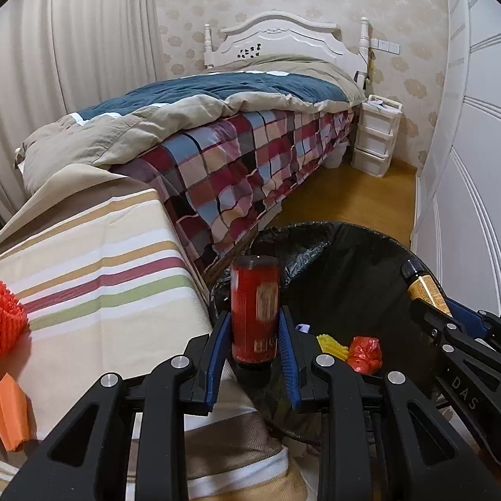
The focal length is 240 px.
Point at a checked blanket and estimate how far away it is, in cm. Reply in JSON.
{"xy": [251, 165], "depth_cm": 63.0}
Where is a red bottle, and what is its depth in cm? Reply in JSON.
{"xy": [253, 308], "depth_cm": 10.8}
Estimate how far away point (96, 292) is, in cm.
15.4
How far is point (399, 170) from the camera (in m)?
1.617
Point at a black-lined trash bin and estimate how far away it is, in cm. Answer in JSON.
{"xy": [347, 265], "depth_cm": 30.9}
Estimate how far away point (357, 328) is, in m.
0.297
